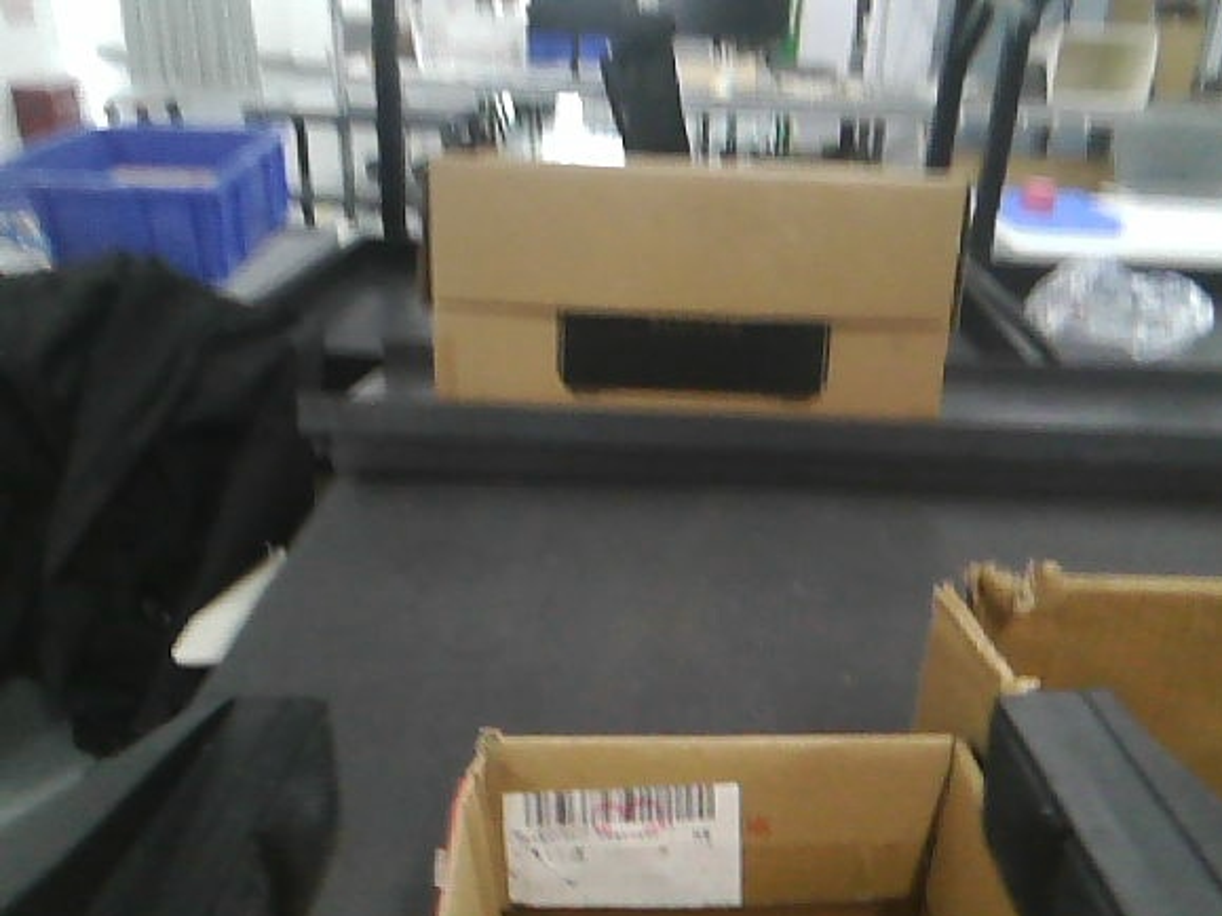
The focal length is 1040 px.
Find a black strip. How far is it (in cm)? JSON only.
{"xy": [695, 357], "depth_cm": 92.0}
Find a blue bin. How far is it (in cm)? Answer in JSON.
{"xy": [146, 191], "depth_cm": 136.3}
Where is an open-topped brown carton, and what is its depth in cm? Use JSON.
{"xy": [845, 813], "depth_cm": 44.3}
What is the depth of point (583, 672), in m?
0.706
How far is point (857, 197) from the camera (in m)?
0.861
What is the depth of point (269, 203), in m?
1.644
